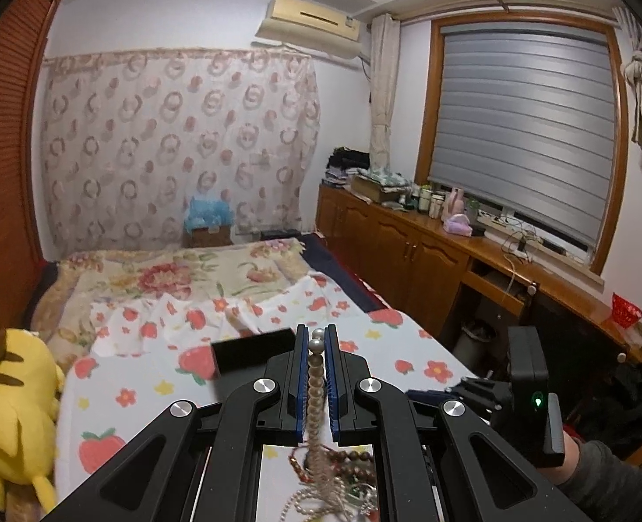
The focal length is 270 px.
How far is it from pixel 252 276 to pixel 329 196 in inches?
52.01

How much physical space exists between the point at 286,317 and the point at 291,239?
2.573ft

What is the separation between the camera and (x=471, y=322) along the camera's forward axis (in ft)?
4.976

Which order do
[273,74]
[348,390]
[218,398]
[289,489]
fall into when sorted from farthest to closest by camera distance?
1. [273,74]
2. [218,398]
3. [289,489]
4. [348,390]

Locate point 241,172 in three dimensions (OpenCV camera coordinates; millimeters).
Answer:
(-638, -714, 2013)

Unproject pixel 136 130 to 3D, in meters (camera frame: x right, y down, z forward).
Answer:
(-1.323, -0.947, 1.436)

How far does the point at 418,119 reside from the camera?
6.020 ft

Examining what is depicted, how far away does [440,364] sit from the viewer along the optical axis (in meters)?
0.442

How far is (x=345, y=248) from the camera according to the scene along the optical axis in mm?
2192

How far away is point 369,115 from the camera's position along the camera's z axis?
2270mm

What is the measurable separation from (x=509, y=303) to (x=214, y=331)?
4.164ft

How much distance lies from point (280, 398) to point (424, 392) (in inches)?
9.07

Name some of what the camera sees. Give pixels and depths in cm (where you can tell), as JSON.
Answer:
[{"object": "yellow plush toy", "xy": [14, 406]}, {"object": "pearl necklace", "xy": [315, 388]}, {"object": "bed", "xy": [177, 283], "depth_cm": 106.1}]

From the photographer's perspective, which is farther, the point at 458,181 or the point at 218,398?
the point at 458,181

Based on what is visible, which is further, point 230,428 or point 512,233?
point 512,233

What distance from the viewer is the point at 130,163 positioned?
1512mm

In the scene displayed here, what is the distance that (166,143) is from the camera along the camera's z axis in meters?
1.606

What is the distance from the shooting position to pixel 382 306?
110.5cm
